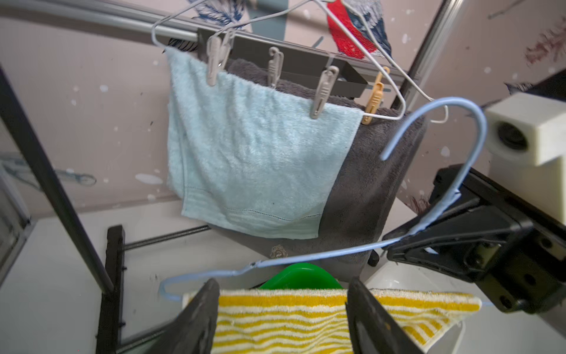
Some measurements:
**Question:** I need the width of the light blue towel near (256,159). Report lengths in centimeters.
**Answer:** 30.3 centimeters

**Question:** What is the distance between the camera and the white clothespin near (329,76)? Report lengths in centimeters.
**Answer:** 23.6 centimeters

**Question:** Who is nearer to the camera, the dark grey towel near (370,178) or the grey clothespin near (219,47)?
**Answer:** The grey clothespin

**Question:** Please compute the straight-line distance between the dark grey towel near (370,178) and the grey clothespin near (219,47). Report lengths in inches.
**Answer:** 11.8 inches

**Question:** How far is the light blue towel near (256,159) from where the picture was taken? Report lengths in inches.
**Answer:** 12.8 inches

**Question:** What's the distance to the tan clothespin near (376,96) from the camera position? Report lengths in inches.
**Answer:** 11.1 inches

